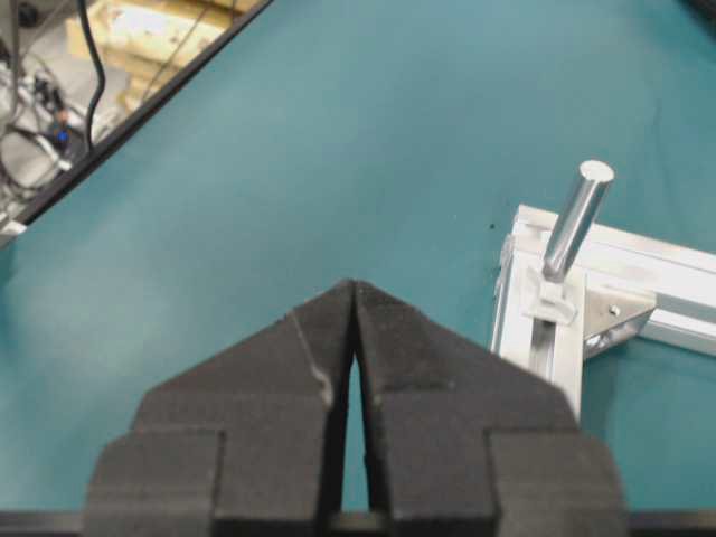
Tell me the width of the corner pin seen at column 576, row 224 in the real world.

Roughly 1.1 cm.

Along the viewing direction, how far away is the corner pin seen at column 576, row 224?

It's 25.4 cm away.

